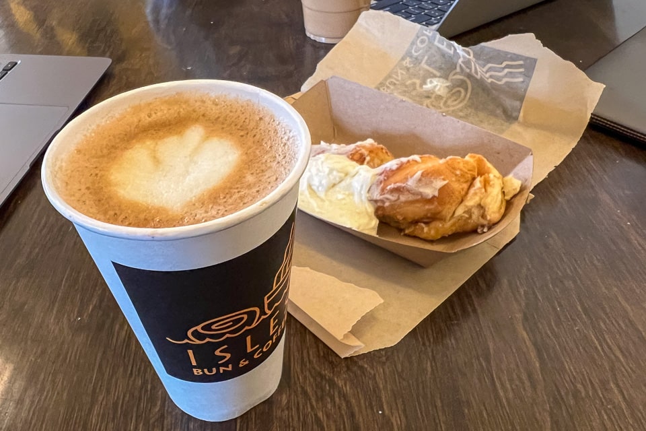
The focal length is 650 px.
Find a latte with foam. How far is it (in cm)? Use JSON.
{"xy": [175, 161], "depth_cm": 23.8}
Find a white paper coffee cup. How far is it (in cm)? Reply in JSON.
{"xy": [200, 274], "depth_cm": 21.2}
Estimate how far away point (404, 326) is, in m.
0.301
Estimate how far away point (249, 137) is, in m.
0.245
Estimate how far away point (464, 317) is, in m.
0.304
